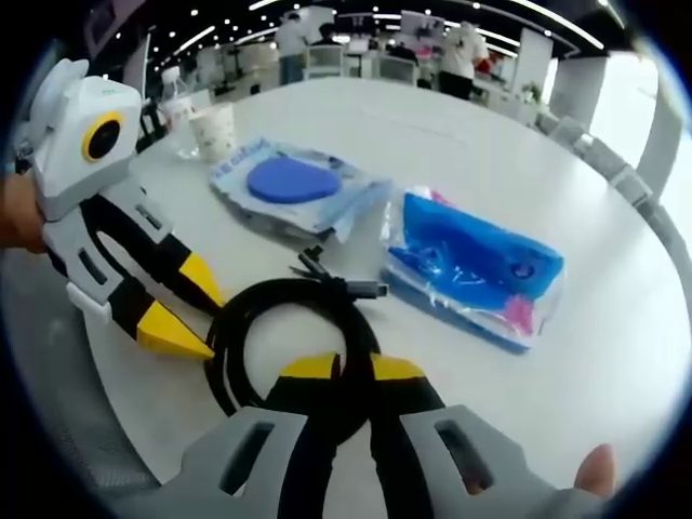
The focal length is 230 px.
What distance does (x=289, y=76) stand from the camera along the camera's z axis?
2.560m

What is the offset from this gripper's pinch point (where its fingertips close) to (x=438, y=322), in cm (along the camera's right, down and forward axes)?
(4.7, -1.1, 1.2)

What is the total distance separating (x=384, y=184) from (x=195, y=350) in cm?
19.5

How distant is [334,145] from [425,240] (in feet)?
0.718

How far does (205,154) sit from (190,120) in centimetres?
6.2

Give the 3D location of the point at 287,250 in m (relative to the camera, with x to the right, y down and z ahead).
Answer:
(-0.050, -0.004, 0.177)

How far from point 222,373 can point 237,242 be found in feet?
0.366

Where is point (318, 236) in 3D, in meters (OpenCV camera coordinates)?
(-0.023, -0.013, 0.163)

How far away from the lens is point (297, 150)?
269 mm

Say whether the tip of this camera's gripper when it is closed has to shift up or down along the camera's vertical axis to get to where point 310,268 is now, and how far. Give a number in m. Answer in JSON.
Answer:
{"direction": "up", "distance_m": 0.046}

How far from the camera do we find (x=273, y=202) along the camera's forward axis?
20.3 centimetres

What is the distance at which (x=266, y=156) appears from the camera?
10.32 inches

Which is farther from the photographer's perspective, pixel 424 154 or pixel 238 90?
pixel 238 90

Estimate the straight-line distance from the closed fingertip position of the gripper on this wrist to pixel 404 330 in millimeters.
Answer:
26

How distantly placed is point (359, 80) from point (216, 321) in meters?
1.082

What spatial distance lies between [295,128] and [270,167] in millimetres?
170

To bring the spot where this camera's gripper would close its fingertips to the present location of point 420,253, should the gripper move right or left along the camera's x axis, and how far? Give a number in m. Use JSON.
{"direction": "right", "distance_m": 0.037}

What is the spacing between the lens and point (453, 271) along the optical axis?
0.494 ft

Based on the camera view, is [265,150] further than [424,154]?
No

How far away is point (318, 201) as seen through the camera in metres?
0.206

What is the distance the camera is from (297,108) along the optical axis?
0.458 meters

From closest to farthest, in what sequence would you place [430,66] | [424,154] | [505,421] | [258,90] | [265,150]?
[505,421] < [265,150] < [424,154] < [430,66] < [258,90]

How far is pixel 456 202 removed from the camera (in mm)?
222

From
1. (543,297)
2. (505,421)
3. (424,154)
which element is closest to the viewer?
(505,421)

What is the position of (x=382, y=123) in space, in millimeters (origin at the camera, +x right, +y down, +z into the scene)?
(59, -244, 375)

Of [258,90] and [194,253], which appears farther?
[258,90]

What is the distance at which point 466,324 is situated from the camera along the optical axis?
0.138 m
